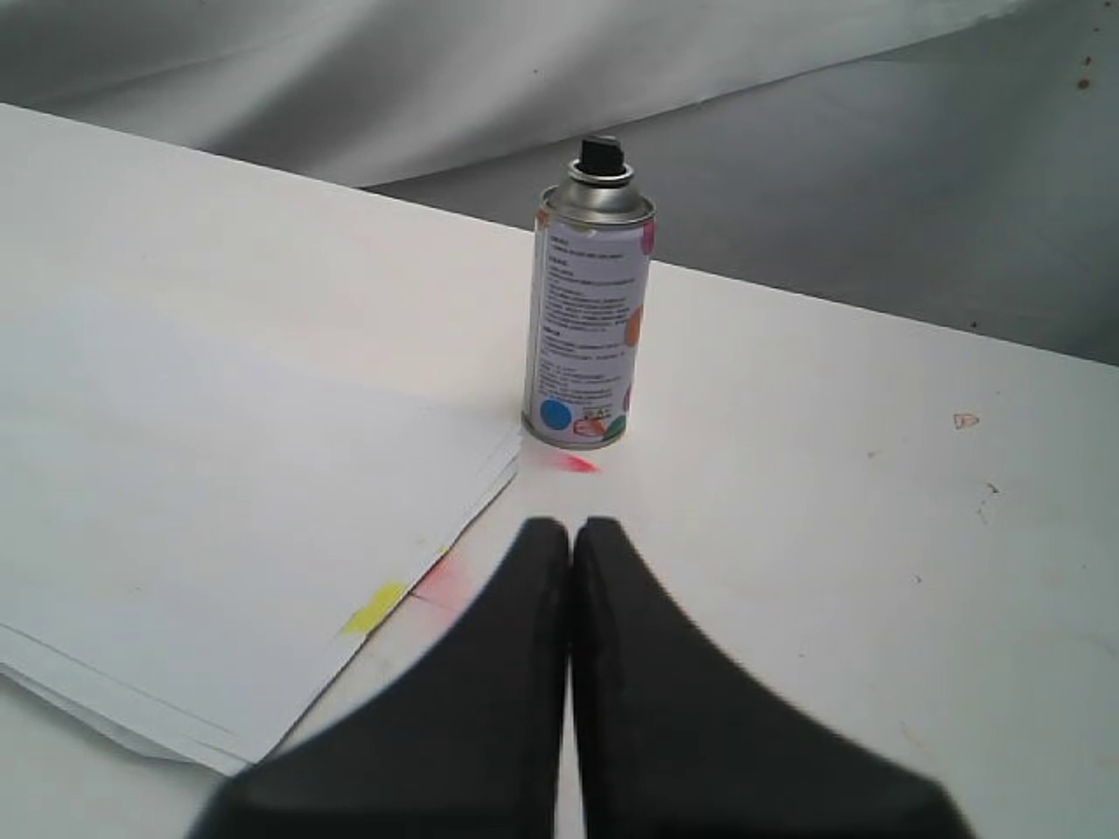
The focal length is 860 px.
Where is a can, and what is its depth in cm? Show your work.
Location: (590, 318)
Edge pixels: (578, 450), (602, 136)
Apparent span = sqrt((602 - 578)^2 + (450 - 136)^2) = 315 px
Actual span ≈ 16.4 cm
Depth = focal length * actual span / apparent span = 860 * 16.4 / 315 = 44.8 cm
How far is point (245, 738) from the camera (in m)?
0.302
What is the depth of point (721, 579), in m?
0.390
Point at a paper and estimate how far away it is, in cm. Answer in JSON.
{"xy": [212, 507], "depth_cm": 40.1}
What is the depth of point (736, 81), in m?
0.876
